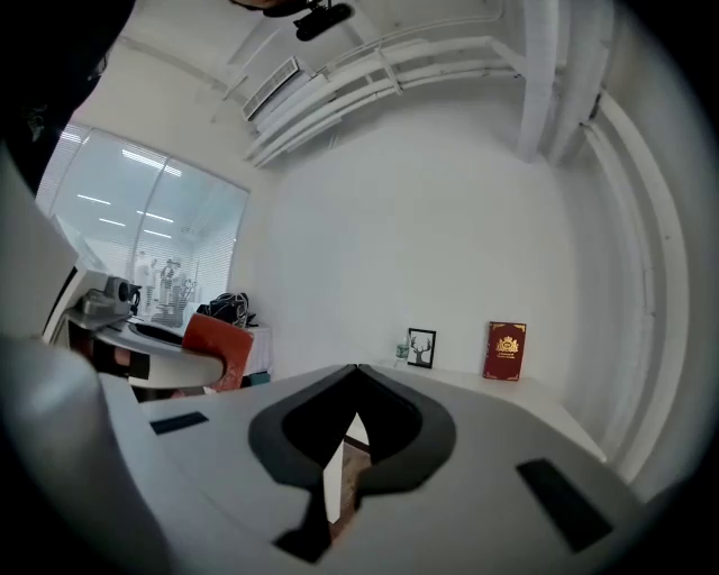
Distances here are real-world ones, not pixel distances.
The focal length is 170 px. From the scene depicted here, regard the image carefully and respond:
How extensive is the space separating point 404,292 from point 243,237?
2043 mm

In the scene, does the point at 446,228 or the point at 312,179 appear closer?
the point at 446,228

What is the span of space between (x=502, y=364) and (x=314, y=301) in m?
1.260

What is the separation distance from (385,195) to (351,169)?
1.686ft

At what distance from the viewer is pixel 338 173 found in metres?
1.379

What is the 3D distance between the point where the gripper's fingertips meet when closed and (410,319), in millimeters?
861

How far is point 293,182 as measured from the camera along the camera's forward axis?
178.2 centimetres

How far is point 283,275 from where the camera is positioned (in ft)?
5.137

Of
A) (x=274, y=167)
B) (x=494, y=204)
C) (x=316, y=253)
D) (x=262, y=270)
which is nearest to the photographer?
(x=494, y=204)

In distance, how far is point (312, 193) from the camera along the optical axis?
1531 mm

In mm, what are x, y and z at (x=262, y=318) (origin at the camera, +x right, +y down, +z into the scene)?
(-1096, 389, 1691)

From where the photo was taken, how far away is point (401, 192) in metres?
1.029

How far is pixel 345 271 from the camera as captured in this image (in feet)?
3.856

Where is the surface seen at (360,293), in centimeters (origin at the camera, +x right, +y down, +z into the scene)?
(-1.1, 6.8, 109.3)

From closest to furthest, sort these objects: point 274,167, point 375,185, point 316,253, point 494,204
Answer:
point 494,204 < point 375,185 < point 316,253 < point 274,167

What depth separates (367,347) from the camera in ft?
3.318

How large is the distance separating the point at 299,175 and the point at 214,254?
137.0cm

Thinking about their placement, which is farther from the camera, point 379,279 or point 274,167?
point 274,167

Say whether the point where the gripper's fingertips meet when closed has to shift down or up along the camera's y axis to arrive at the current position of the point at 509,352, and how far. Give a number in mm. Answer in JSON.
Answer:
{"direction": "down", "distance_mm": 263}

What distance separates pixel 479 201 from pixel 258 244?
7.651 ft

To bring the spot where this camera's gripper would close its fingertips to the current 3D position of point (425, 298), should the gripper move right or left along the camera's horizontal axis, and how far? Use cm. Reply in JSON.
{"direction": "right", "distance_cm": 35.2}

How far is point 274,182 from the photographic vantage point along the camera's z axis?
2.077 metres

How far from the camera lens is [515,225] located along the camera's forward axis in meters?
0.676

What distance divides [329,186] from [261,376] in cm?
194.0

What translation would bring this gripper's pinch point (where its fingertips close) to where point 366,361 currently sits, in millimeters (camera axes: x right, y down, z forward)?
(38, 433, 893)

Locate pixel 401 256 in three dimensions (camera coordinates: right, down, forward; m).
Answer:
(0.236, -0.158, 0.981)

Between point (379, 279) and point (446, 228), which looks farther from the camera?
point (379, 279)
